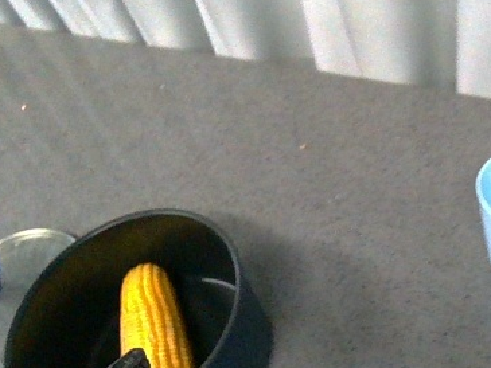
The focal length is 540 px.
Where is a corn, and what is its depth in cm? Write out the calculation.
Location: (151, 316)
Edge pixels: (121, 343), (183, 324)
Apparent span = sqrt((183 - 121)^2 + (343 - 324)^2) = 65 px
Physical span ≈ 4.4 cm
Depth = focal length * physical span / apparent span = 540 * 4.4 / 65 = 36.6 cm
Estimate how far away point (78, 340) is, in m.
0.417
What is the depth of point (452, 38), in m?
0.528
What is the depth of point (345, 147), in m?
0.533
